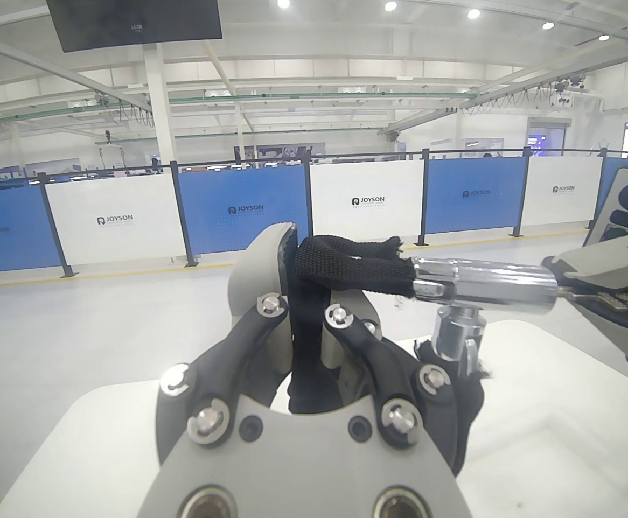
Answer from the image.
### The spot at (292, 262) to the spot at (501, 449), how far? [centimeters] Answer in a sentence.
The actual distance between the spot at (292, 262) and the spot at (501, 449) is close to 43.7 centimeters.

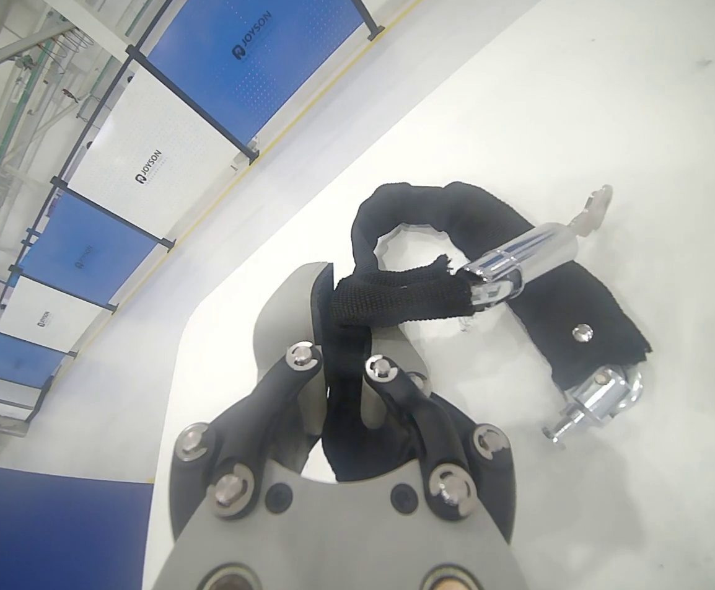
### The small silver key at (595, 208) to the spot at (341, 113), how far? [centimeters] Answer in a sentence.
The actual distance between the small silver key at (595, 208) and the spot at (341, 113) is close to 215.4 centimeters.

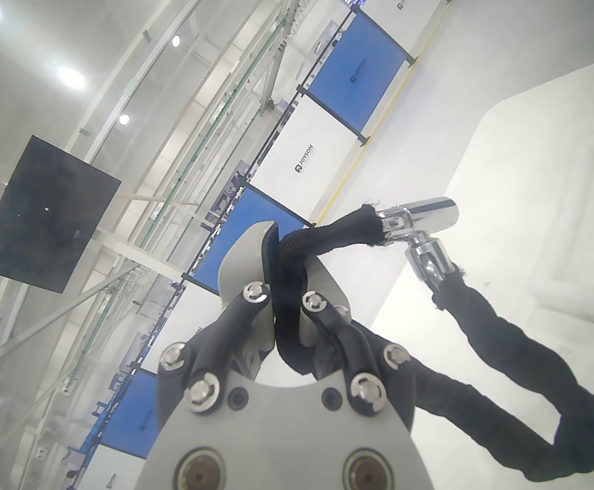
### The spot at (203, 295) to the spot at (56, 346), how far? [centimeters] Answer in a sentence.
The actual distance between the spot at (203, 295) and the spot at (56, 346) is close to 459.3 centimeters.

